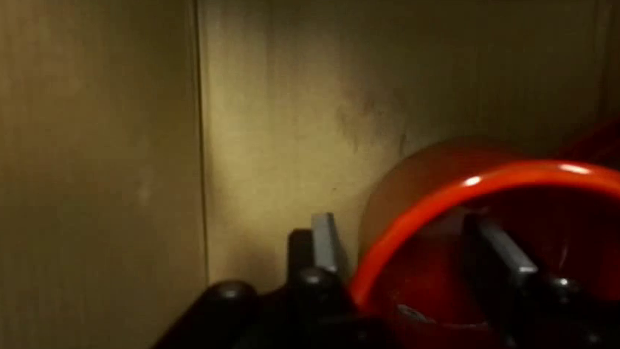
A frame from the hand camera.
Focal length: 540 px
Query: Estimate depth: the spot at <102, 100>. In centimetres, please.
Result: 15 centimetres.
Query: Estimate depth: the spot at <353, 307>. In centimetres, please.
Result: Somewhere near 11 centimetres.
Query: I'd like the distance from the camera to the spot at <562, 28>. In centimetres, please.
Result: The depth is 19 centimetres.
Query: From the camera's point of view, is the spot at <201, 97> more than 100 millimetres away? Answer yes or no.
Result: yes
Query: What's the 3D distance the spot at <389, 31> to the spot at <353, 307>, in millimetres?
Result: roughly 117 millimetres
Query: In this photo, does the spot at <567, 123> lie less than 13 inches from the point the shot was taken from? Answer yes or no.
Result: yes
